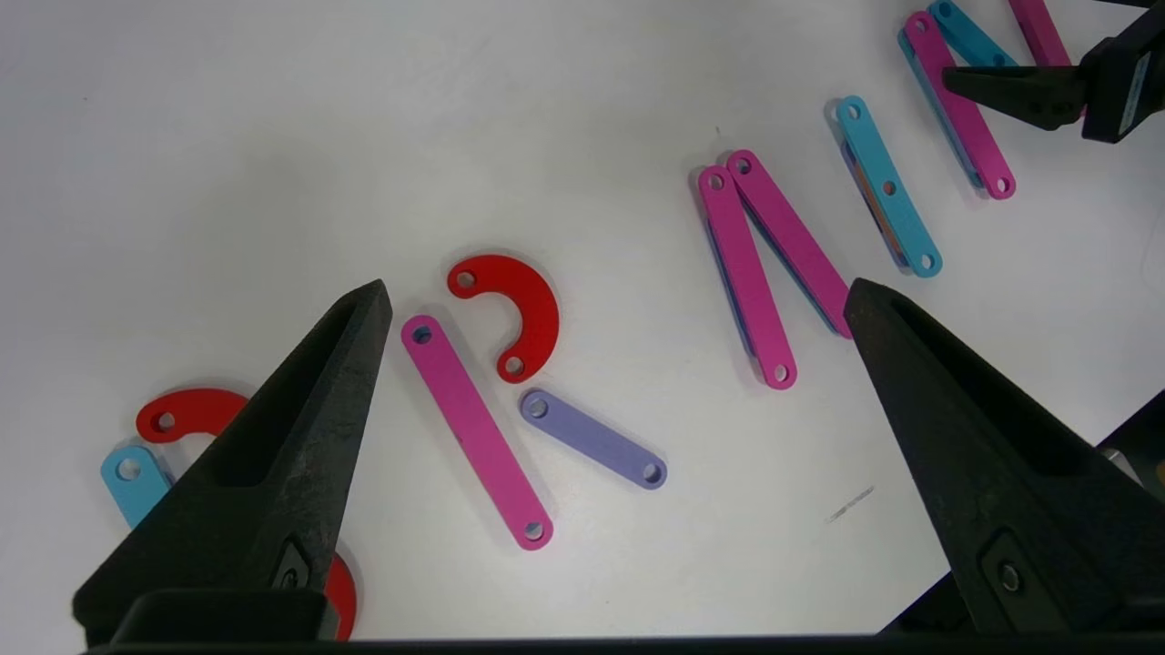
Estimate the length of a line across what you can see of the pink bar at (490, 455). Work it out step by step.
Real size ≈ 13.1 cm
Endpoints: (412, 318), (542, 547)
Size in the image = √((542 - 412)² + (547 - 318)²) = 263 px
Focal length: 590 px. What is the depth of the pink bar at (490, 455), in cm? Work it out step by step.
Depth = focal length × real size / size in the image = 590 × 13.1 / 263 = 29.4 cm
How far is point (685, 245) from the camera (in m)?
0.330
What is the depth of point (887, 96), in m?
0.367
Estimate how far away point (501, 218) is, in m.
0.309
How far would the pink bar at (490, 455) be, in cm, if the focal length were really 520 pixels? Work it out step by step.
Depth = focal length × real size / size in the image = 520 × 13.1 / 263 = 25.9 cm
